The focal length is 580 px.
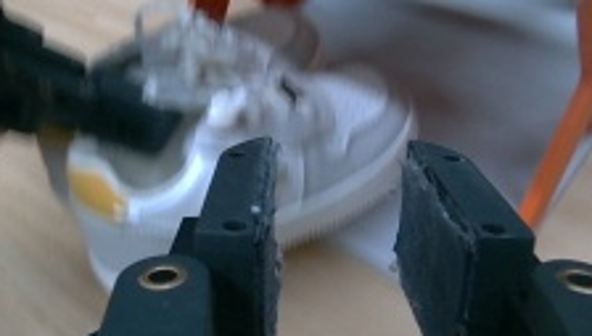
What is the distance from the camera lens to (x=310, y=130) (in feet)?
0.786

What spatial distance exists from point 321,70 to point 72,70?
0.120m

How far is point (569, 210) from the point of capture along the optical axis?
0.977ft

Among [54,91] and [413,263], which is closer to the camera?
[413,263]

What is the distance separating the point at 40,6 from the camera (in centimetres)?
50.8

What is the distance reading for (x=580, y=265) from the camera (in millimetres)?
73

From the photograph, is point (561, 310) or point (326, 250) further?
point (326, 250)

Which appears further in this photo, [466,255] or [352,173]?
[352,173]

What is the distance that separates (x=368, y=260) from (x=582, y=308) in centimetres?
22.8

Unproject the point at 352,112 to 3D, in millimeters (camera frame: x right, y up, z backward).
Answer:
(25, 25, -257)

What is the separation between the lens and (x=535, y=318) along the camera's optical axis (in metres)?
0.068

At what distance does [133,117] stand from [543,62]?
264 millimetres

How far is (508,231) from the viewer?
2.90 inches

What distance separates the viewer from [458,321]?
7.8cm

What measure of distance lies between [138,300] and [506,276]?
0.151ft

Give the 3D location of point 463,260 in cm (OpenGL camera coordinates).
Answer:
(2.2, -1.2, -7.5)

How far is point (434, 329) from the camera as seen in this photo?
3.44 inches

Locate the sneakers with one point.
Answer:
(244, 130)
